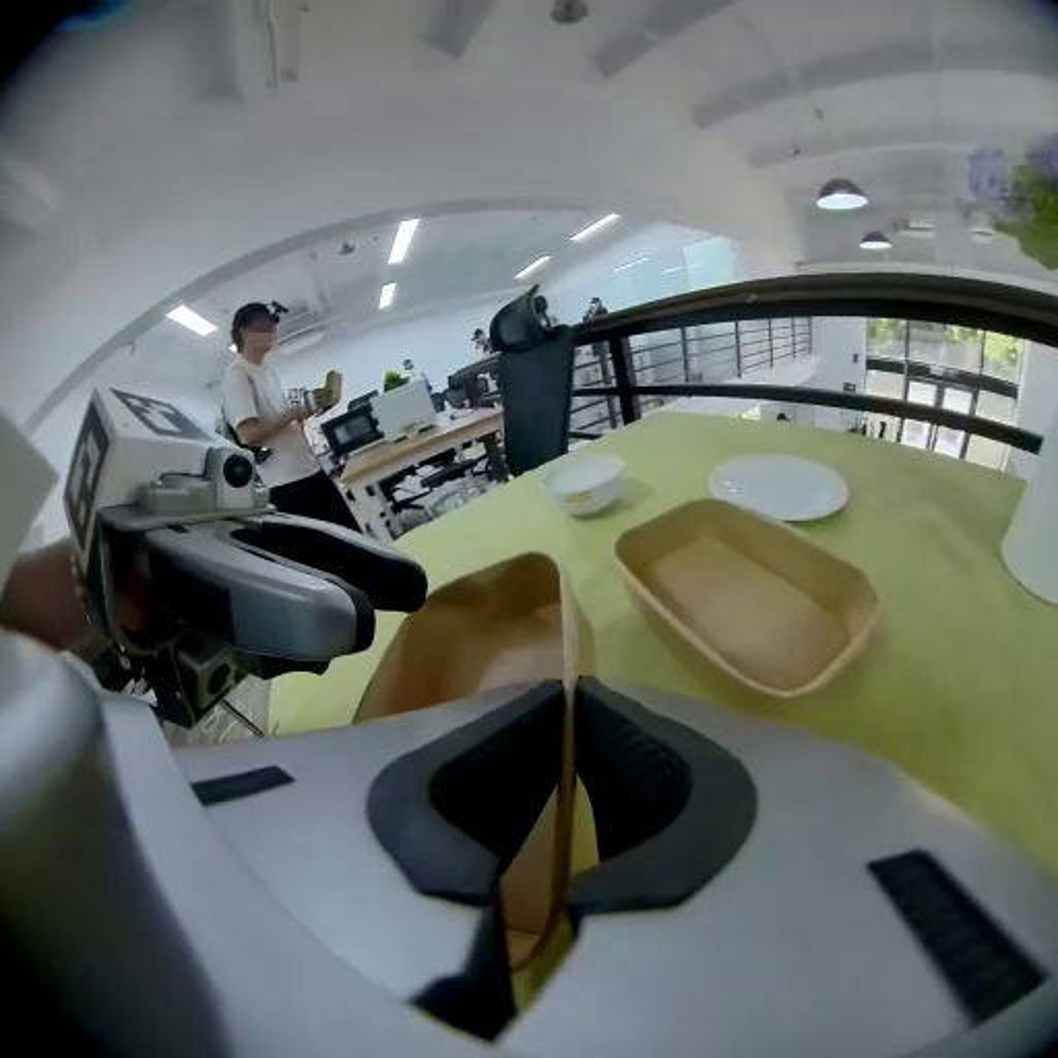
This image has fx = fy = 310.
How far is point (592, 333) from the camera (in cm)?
84.7
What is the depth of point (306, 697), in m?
0.213
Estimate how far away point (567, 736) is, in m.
0.097
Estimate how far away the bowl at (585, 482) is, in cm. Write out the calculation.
True size ≈ 9.0 cm
Edges: (546, 485), (623, 485)
Size in pixels = 623 - 546 = 77 px
Distance from the camera = focal length × true size / size in pixels = 310 × 9.0 / 77 = 36.2 cm
